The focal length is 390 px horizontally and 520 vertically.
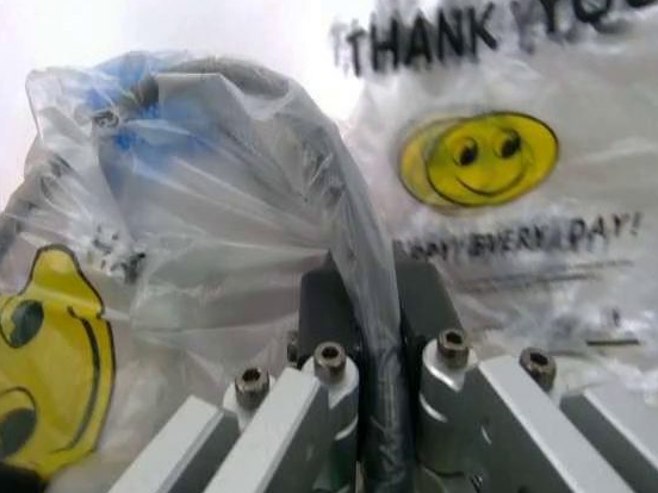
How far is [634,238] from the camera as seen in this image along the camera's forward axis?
1.038 ft

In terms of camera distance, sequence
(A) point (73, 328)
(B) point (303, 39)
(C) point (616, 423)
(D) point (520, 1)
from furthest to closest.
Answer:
(B) point (303, 39)
(D) point (520, 1)
(A) point (73, 328)
(C) point (616, 423)

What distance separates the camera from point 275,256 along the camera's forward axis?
154 mm

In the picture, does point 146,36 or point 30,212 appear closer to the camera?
point 30,212

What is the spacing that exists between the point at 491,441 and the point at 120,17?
562 millimetres

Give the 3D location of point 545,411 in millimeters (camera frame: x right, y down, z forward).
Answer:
(38, 22, 69)

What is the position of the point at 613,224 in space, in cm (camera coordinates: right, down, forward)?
(23.2, -1.3, 32.0)

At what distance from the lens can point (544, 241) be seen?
0.34 m

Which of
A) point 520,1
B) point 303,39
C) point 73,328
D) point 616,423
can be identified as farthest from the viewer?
point 303,39

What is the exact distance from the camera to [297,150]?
4.83 inches

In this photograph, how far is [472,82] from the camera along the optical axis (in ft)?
1.11

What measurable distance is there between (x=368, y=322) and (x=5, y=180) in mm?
777

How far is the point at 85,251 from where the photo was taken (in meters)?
0.16

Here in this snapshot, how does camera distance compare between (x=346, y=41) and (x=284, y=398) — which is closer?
(x=284, y=398)

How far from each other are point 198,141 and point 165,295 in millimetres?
51

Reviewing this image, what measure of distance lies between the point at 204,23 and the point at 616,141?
1.353 feet

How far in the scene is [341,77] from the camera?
344 millimetres

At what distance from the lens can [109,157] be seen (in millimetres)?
163

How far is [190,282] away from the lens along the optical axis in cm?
16.2

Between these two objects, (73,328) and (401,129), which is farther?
(401,129)

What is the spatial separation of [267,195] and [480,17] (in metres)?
0.27

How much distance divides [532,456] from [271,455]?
4.4cm

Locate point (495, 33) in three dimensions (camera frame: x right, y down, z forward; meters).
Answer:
(0.138, -0.132, 0.326)
